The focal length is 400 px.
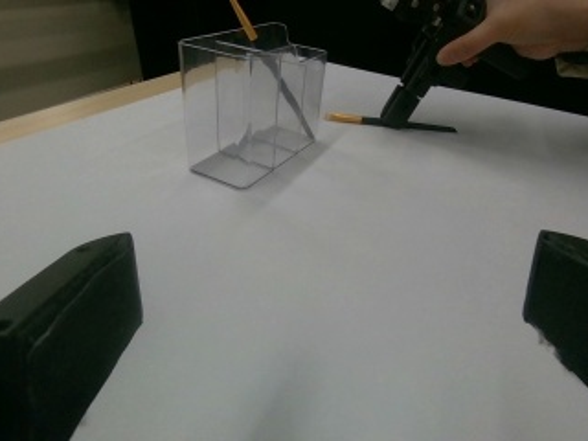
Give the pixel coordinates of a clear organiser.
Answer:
(252, 101)

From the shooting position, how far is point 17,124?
0.421 meters

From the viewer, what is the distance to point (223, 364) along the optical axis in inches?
7.28

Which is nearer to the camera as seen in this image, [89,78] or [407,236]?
[407,236]

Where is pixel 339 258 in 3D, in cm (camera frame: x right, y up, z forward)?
(2.9, -2.4, 25.6)

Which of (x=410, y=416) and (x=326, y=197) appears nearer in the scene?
(x=410, y=416)

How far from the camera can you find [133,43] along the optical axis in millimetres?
1648

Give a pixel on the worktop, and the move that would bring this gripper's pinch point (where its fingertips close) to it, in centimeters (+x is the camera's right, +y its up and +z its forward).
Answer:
(361, 239), offset (3.7, -0.6, 16.0)

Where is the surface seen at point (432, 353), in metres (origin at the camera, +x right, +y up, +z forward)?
(0.070, -0.067, 0.201)

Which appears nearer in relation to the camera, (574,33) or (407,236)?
(407,236)

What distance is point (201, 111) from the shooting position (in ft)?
0.960

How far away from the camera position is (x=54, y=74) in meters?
1.418

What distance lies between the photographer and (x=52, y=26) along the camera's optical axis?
1360mm

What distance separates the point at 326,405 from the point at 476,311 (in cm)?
10.9

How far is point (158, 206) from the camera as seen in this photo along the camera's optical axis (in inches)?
11.29

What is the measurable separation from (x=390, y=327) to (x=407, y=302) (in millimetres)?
23

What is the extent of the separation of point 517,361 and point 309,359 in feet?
0.348

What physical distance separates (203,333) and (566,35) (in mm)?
393

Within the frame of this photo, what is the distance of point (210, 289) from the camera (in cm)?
22.4
